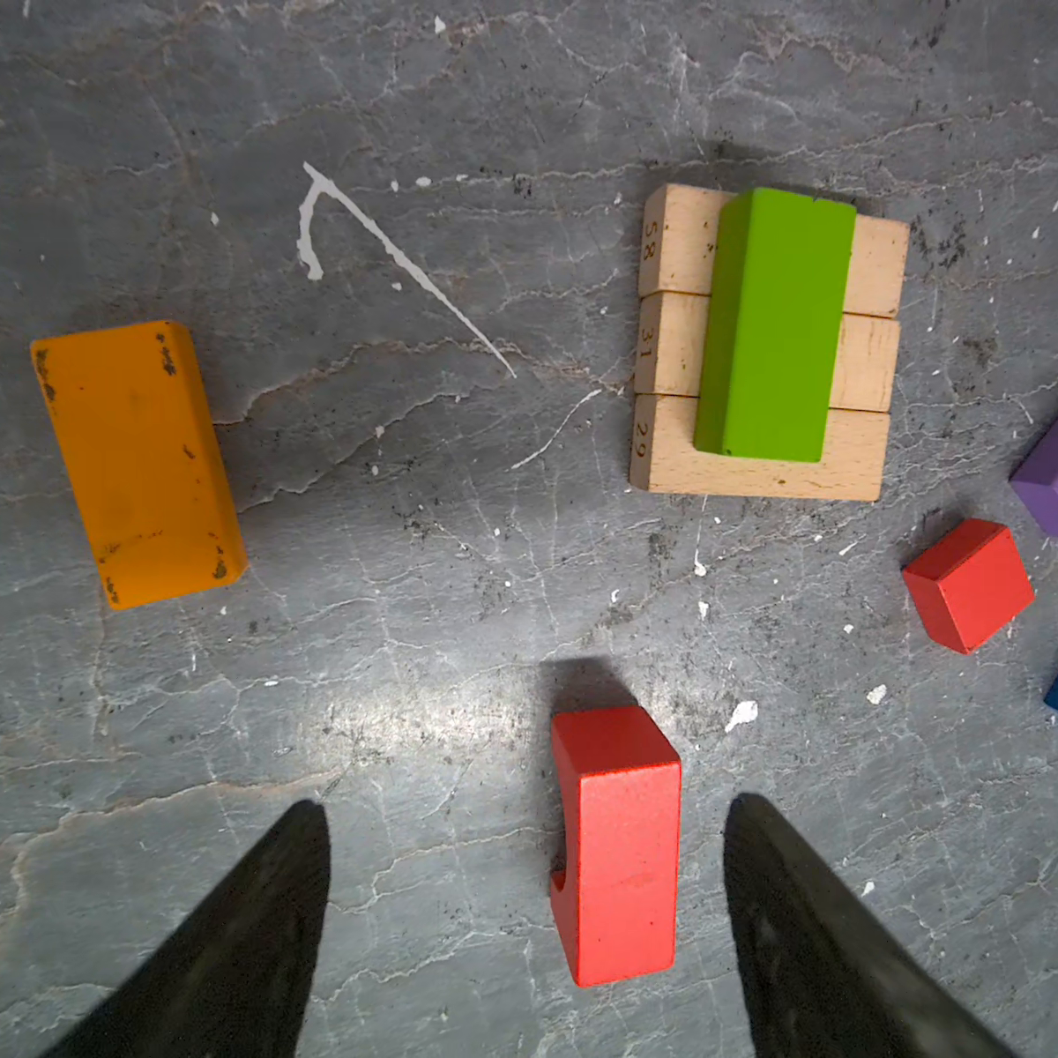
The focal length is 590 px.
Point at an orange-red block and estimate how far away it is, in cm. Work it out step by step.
Pixel: (614, 758)
Edge pixels: (566, 845), (678, 846)
Apparent span = √((678 - 566)² + (846 - 845)²) = 112 px
Real span ≈ 3.1 cm
Depth = focal length · real span / apparent span = 590 · 3.1 / 112 = 16.3 cm
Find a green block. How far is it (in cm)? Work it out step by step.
Pixel: (786, 236)
Edge pixels: (709, 317), (838, 333)
Apparent span = √((838 - 709)² + (333 - 317)²) = 130 px
Real span ≈ 3.2 cm
Depth = focal length · real span / apparent span = 590 · 3.2 / 130 = 14.5 cm
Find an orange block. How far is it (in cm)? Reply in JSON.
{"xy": [121, 380], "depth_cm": 13.1}
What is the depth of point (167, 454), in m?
0.135
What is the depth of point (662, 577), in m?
0.182
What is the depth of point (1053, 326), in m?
0.200
